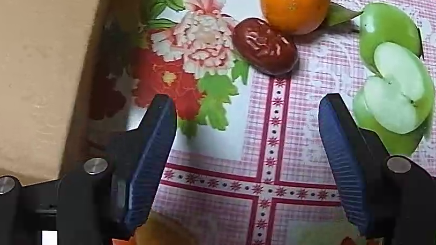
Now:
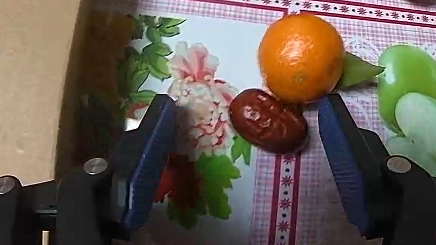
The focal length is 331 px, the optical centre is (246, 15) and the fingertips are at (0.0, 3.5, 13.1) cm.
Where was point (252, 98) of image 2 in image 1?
[252, 23]
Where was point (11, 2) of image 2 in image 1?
out of view
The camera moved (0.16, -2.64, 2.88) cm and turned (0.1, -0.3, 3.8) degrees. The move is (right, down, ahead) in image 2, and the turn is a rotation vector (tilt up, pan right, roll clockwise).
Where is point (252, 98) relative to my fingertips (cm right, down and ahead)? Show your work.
In image 1: (252, 23)
Lens distortion: small
With the camera's turn undone = (252, 23) rotated by (-0.1, 0.3, -3.8) degrees = (254, 23)
Shift in y = 23 - 98 = -75 px
Pixels from centre = 23 - 15 = 8 px
Depth = (focal length × move down - pixels from centre × move ahead) / shift = (331 × (-2.64) - 8 × 2.88) / (-75) = (-873.84 - 23.04) / (-75) = -896.88 / (-75) = 12.0 cm
Right of the camera = (x - centre x) × depth / focal length = (252 - 246) × 12.0 / 331 = 0.2 cm
Down from the camera = (y - centre y) × depth / focal length = (98 - 15) × 12.0 / 331 = 3.0 cm
From the fingertips = (right, down, depth) - fingertips = (0.2, 3.0, 12.0) - (0.0, 3.5, 13.1) = (0.2, -0.5, -1.1) cm
Between the fingers? yes
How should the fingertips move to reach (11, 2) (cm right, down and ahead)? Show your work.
In image 1: out of view, so can't triangulate
Estimated depth ≈ 13.7 cm
Right of the camera ≈ -11.9 cm
Down from the camera ≈ -0.7 cm
From the fingertips = (right, down, depth) - fingertips = (-11.9, -0.7, 13.7) - (0.0, 3.5, 13.1) = (-11.9, -4.2, 0.6) cm
Between the fingers? no
